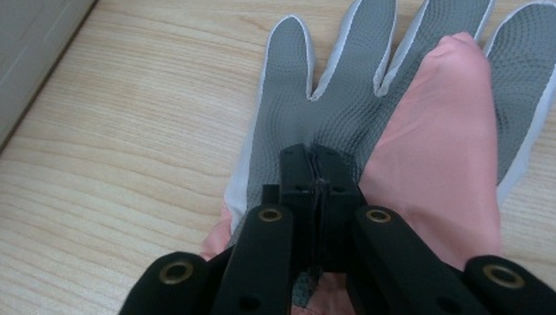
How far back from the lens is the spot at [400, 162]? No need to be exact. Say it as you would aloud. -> ten centimetres
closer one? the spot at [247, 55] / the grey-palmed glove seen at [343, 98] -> the grey-palmed glove seen at [343, 98]
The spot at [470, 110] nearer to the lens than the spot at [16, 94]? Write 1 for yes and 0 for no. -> 1
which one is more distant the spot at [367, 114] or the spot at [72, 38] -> the spot at [72, 38]
